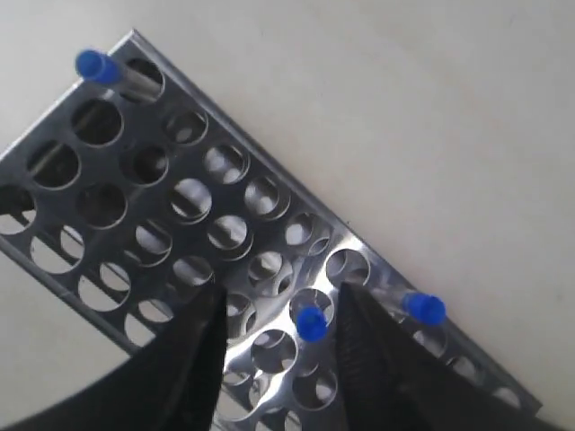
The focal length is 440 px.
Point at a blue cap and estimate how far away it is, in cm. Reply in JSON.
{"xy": [310, 321], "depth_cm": 18.1}
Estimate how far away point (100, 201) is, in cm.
19.9
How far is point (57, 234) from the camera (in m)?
0.197
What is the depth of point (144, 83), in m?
0.197
